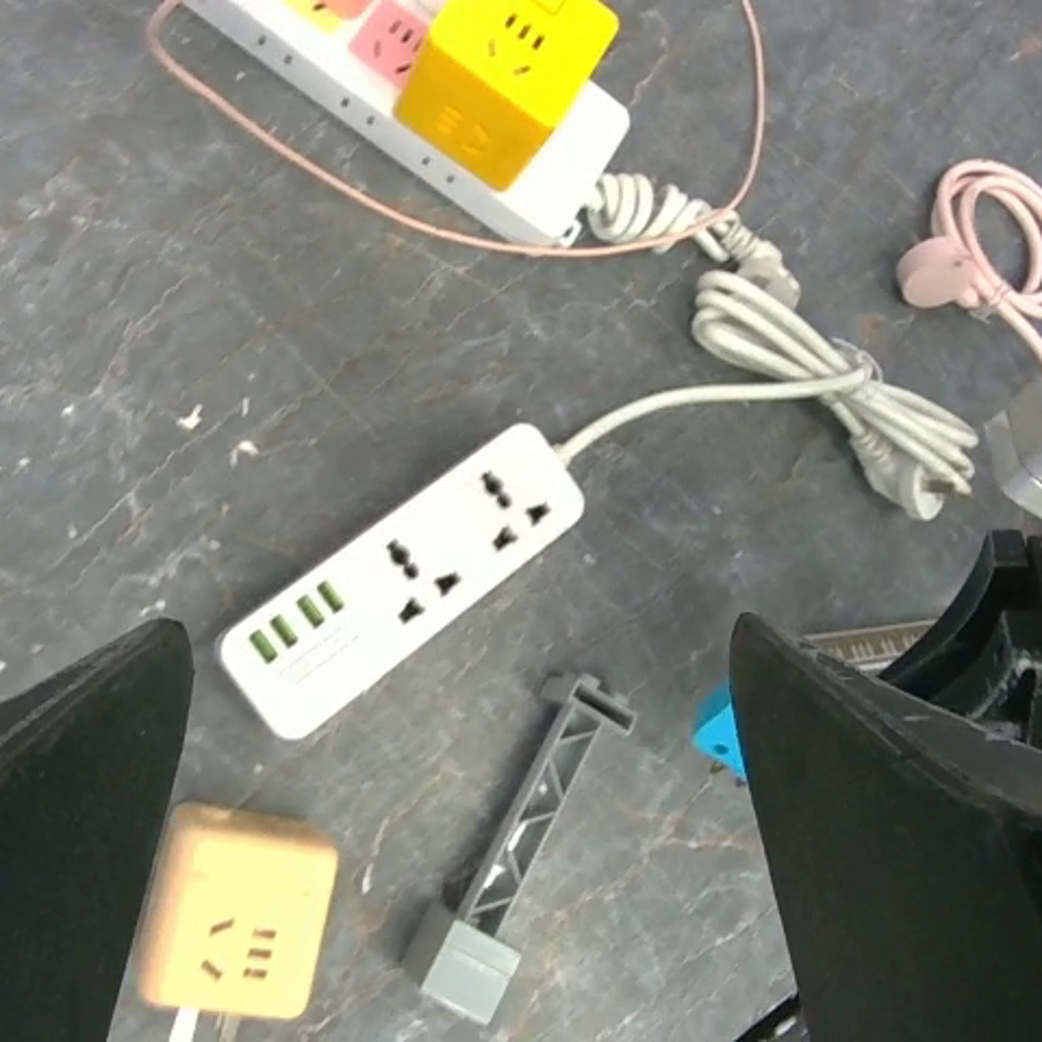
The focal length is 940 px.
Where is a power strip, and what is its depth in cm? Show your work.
Position in the image: (315, 645)
Endpoints: (248, 697), (560, 462)
Size in pixels = √((560 - 248)² + (697 - 462)²) = 391 px
Real size ≈ 15.7 cm
Depth = focal length × real size / size in pixels = 940 × 15.7 / 391 = 37.7 cm
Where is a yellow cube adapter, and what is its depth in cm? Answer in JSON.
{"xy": [509, 59], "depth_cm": 34.7}
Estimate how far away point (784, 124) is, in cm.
49.9
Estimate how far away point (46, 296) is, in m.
0.369
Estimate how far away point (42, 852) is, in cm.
9.7
